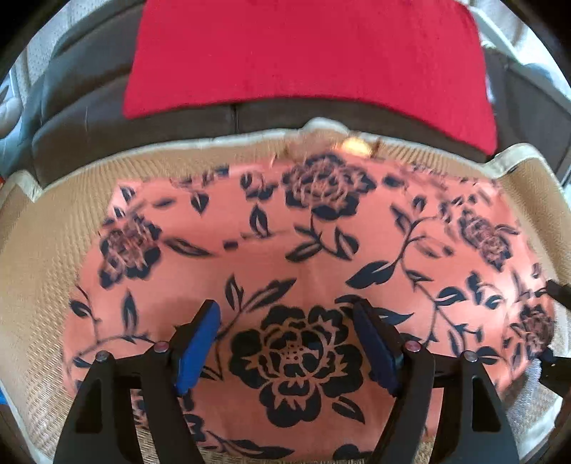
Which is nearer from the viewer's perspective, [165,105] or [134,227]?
[134,227]

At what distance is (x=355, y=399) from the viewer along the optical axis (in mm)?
88

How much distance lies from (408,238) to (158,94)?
1.379 feet

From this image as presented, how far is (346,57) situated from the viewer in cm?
26.1

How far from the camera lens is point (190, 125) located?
1.065 ft

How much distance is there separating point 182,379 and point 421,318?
0.124 meters

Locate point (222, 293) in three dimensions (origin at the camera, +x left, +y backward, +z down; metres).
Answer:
(0.037, -0.129, 0.031)

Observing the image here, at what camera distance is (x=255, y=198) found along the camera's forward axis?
0.179 m

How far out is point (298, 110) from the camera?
32.2cm

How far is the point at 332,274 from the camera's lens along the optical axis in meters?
0.127

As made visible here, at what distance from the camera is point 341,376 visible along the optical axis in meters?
0.098

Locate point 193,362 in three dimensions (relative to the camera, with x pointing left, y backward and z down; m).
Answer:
(0.036, -0.074, 0.048)

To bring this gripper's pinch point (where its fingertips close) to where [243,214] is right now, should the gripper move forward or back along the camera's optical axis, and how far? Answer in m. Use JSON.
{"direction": "forward", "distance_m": 0.040}

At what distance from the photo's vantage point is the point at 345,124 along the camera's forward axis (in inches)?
13.18

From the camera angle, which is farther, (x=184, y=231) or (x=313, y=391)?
(x=184, y=231)

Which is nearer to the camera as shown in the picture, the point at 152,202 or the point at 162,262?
the point at 162,262

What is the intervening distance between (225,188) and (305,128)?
0.218 metres

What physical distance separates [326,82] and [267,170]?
0.229m

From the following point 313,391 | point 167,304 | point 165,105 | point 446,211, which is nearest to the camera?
point 313,391

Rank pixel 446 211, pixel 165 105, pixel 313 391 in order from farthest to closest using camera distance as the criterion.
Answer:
1. pixel 165 105
2. pixel 446 211
3. pixel 313 391

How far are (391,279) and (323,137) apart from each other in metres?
0.192

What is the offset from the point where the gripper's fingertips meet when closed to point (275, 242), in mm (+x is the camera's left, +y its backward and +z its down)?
(5, -18, -35)

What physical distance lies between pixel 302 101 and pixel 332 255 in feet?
0.982

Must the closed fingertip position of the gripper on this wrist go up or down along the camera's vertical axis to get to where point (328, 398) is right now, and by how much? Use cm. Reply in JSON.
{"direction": "down", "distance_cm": 4.5}

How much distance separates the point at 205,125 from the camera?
0.331m

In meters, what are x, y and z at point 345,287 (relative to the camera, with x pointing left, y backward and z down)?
(-0.036, -0.121, 0.026)

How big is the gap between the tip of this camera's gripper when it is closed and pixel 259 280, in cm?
1.9
